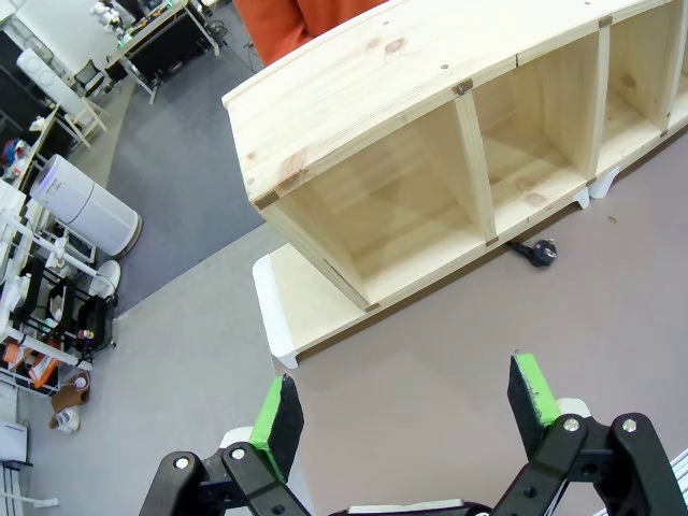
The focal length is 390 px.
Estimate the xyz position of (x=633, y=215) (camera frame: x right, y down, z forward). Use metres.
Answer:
(0.455, -0.076, 0.489)

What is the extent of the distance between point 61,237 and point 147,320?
114.6cm

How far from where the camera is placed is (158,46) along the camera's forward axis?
3433 millimetres

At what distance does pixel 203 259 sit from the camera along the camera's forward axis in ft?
6.980

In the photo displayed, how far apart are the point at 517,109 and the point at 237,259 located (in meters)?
1.699

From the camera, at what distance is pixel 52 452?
1.973 meters

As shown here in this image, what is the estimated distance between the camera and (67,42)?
145.51 inches

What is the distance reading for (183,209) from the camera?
2456mm

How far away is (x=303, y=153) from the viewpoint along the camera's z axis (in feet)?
1.045

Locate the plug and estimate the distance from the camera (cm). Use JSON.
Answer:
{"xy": [541, 252], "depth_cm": 51.7}

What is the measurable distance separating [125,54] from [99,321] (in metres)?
2.922

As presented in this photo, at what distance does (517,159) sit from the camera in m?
0.539

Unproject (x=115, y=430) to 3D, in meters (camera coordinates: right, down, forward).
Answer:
(-1.311, 0.957, 1.821)

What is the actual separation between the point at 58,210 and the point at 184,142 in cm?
122.5

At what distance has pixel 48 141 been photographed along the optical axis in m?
3.870

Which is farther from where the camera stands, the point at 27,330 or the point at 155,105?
the point at 155,105

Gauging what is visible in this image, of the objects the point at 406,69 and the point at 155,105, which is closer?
the point at 406,69

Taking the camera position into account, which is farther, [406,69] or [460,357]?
[460,357]
